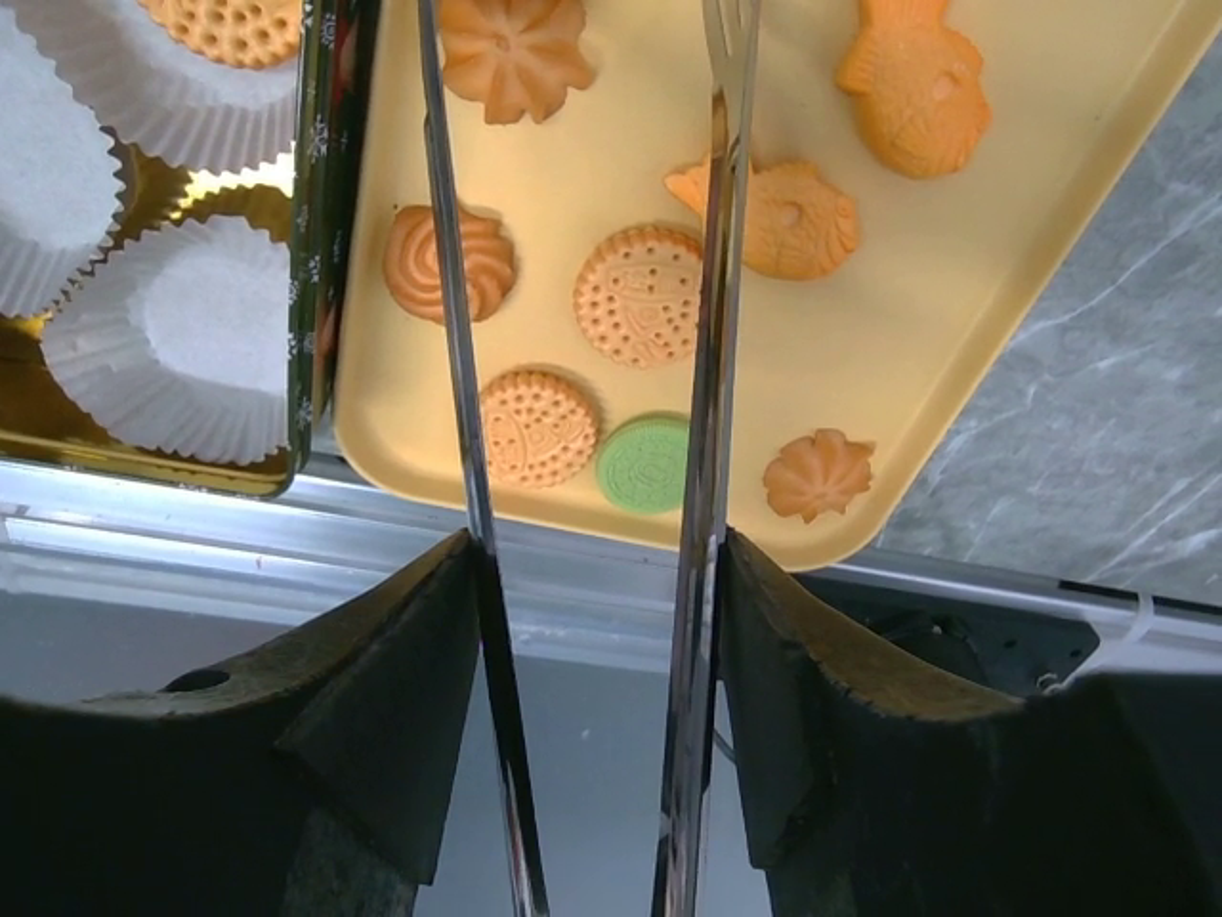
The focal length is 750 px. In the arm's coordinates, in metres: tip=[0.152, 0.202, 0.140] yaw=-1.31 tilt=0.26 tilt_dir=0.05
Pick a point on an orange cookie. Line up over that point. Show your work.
Orange cookie: pixel (638, 285)
Spot straight below the gripper: (592, 299)
Offset right in the picture: about 0.015 m
Offset up in the picture: about 0.004 m
Picture right, in the arm's axes = (cos(yaw), sin(yaw)) = (cos(-1.31), sin(-1.31)) = (0.258, -0.966)
Picture up, in the arm's axes = (-sin(yaw), cos(yaw)) = (0.966, 0.258)
Move = offset right * picture right + offset up * picture up = 0.015 * (0.258, -0.966) + 0.004 * (0.966, 0.258) = (0.008, -0.013) m
New position = tip + move = (0.152, 0.202) + (0.008, -0.013) = (0.160, 0.189) m
Length of the move = sqrt(0.008^2 + (-0.013)^2) = 0.015 m
Lined up before moving (within 0.02 m)? 0.015 < 0.02, so yes
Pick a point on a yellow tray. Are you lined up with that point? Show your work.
Yellow tray: pixel (875, 352)
Spot straight below the gripper: (592, 299)
Offset right in the picture: about 0.102 m
Offset up in the picture: about -0.028 m
Picture right, in the arm's axes = (cos(yaw), sin(yaw)) = (cos(-1.31), sin(-1.31)) = (0.258, -0.966)
Picture up, in the arm's axes = (-sin(yaw), cos(yaw)) = (0.966, 0.258)
Move = offset right * picture right + offset up * picture up = 0.102 * (0.258, -0.966) + (-0.028) * (0.966, 0.258) = (-0.001, -0.106) m
New position = tip + move = (0.152, 0.202) + (-0.001, -0.106) = (0.151, 0.096) m
Length of the move = sqrt((-0.001)^2 + (-0.106)^2) = 0.106 m
Lined up (within 0.02 m)? 0.106 >= 0.02, so no
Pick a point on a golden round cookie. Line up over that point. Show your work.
Golden round cookie: pixel (239, 33)
Spot straight below the gripper: (592, 299)
Offset right in the picture: about -0.088 m
Offset up in the picture: about 0.079 m
Picture right, in the arm's axes = (cos(yaw), sin(yaw)) = (cos(-1.31), sin(-1.31)) = (0.258, -0.966)
Picture up, in the arm's axes = (-sin(yaw), cos(yaw)) = (0.966, 0.258)
Move = offset right * picture right + offset up * picture up = -0.088 * (0.258, -0.966) + 0.079 * (0.966, 0.258) = (0.054, 0.105) m
New position = tip + move = (0.152, 0.202) + (0.054, 0.105) = (0.206, 0.307) m
Length of the move = sqrt(0.054^2 + 0.105^2) = 0.118 m
Lined up before moving (within 0.02 m)? 0.118 >= 0.02, so no
